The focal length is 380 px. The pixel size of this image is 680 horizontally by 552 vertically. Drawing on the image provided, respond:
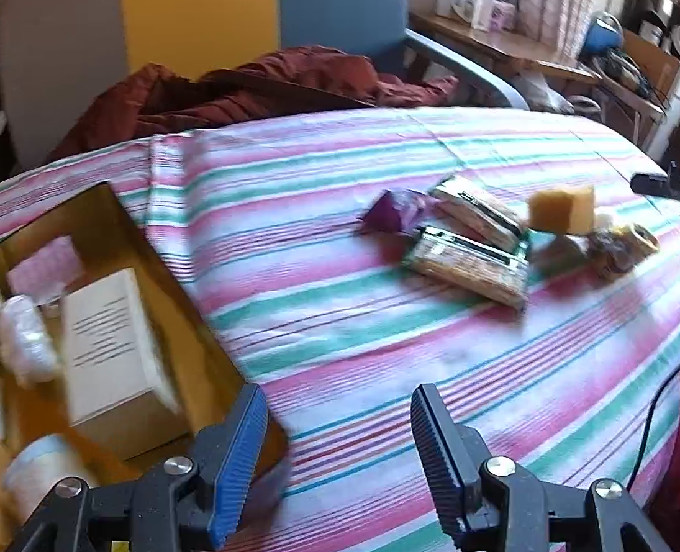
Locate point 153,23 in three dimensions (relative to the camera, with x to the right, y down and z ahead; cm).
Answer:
(-44.1, -60.8, 68.8)

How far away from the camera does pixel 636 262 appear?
0.940 ft

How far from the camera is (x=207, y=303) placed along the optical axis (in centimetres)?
27.1

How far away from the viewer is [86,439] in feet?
0.619

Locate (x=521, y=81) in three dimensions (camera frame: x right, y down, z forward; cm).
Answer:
(59.3, -64.1, 103.3)

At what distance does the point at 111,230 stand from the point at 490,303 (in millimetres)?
333

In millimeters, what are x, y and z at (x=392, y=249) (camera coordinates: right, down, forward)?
(44, -23, 320)

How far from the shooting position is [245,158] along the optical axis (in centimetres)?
39.9

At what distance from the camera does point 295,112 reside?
541 millimetres

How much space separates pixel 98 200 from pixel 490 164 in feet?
1.438

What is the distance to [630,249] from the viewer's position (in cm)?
28.4

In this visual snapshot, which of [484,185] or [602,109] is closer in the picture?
[484,185]

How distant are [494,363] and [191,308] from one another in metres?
0.203

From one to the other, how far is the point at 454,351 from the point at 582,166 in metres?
0.439

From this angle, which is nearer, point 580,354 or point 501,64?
point 580,354

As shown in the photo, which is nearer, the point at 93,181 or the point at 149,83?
the point at 93,181

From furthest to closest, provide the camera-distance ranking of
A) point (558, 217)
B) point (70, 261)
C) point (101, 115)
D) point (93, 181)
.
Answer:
point (101, 115), point (93, 181), point (558, 217), point (70, 261)

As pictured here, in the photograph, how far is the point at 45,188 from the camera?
1.186ft

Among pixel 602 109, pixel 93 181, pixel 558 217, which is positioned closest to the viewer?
pixel 558 217

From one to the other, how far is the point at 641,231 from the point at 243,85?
572mm

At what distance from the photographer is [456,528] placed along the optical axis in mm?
64

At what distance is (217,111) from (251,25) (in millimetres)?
473

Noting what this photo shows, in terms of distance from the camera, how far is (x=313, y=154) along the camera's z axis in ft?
1.361
